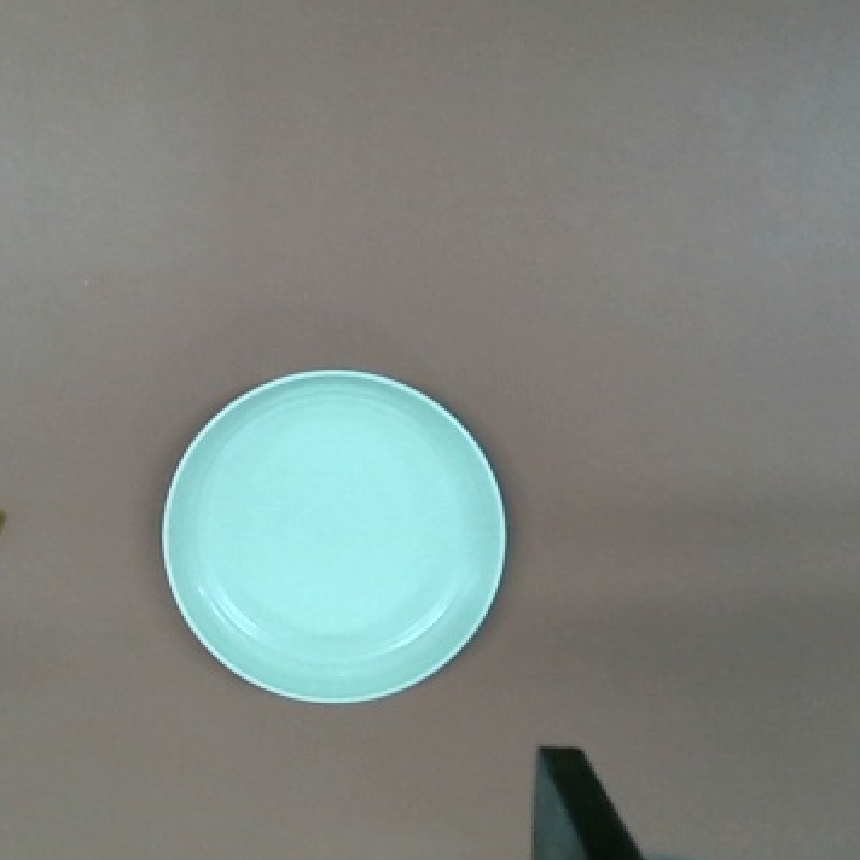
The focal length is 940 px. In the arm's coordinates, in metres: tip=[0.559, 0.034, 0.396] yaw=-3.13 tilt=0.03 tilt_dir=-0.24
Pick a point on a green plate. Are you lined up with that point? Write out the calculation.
Green plate: pixel (332, 520)
Going straight down, the gripper lands at: (327, 455)
Error right in the picture ≈ 0.003 m
Error up in the picture ≈ -0.039 m
Picture right, in the arm's axes = (cos(yaw), sin(yaw)) = (cos(-3.13), sin(-3.13)) = (-1.000, -0.012)
Picture up, in the arm's axes = (-sin(yaw), cos(yaw)) = (0.012, -1.000)
Move = error right * picture right + error up * picture up = 0.003 * (-1.000, -0.012) + (-0.039) * (0.012, -1.000) = (-0.003, 0.039) m
Goal = tip + move = (0.559, 0.034) + (-0.003, 0.039) = (0.556, 0.073) m
Distance to move = sqrt((-0.003)^2 + 0.039^2) = 0.039 m
Lined up (within 0.02 m)? 0.039 >= 0.02, so no
